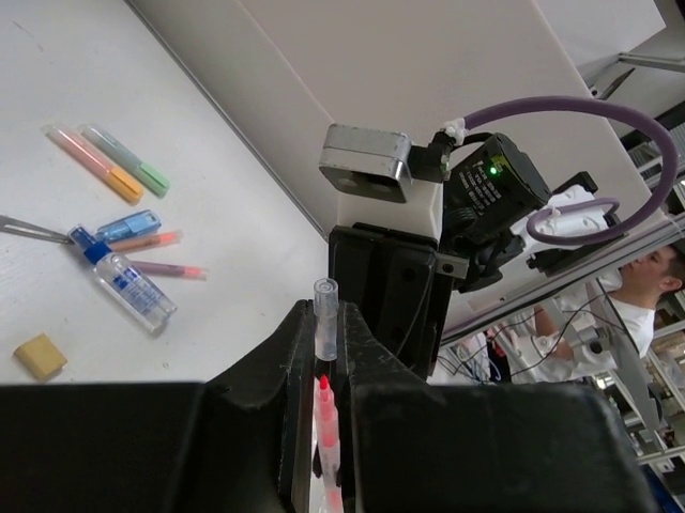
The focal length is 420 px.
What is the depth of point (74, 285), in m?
0.41
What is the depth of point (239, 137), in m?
0.81
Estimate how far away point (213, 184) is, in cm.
66.8
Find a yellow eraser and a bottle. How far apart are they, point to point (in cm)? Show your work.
Yellow eraser: at (39, 355), depth ≈ 34.5 cm
Bottle: at (122, 280), depth ≈ 43.1 cm
Difference in the image plane ≈ 6.4 cm
Depth difference = 43.1 - 34.5 = 8.6 cm
Distance = sqrt(difference in the image plane^2 + depth difference^2) = sqrt(6.4^2 + 8.6^2) = 10.7 cm
